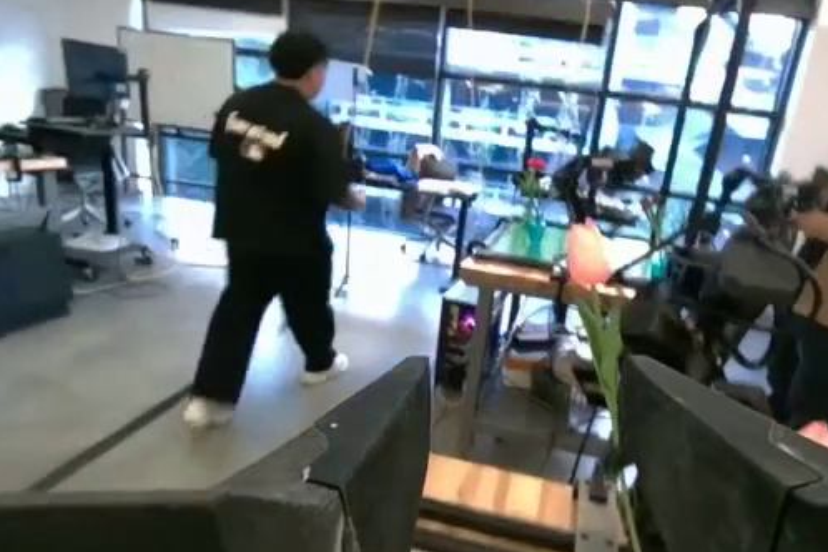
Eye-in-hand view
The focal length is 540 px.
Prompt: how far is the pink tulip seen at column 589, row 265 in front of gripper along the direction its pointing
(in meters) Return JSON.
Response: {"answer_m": 0.295}

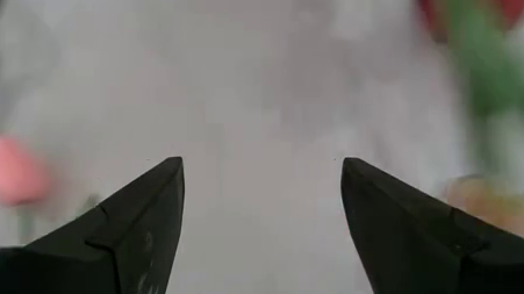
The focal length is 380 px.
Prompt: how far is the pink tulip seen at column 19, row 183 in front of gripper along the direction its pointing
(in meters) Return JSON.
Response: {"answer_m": 0.100}

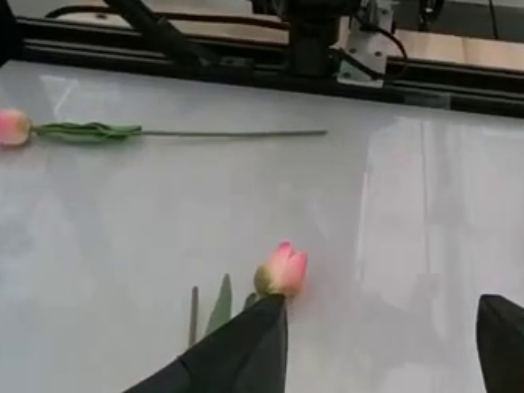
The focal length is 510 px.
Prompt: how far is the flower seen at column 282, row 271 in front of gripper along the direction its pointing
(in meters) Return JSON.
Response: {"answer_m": 0.246}

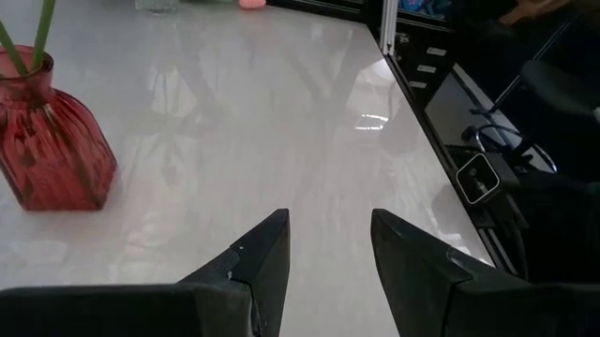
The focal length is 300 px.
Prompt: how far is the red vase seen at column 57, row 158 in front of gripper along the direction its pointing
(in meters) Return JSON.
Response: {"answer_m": 0.091}

